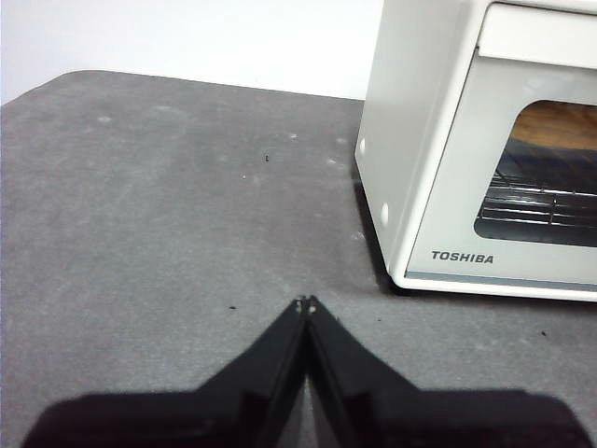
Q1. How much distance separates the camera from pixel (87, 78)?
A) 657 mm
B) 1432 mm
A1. A

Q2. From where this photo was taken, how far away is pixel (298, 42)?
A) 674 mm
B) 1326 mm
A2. A

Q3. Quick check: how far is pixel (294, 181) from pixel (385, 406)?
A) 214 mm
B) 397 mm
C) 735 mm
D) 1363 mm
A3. B

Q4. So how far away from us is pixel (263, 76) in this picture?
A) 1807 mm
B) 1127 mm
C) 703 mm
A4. C

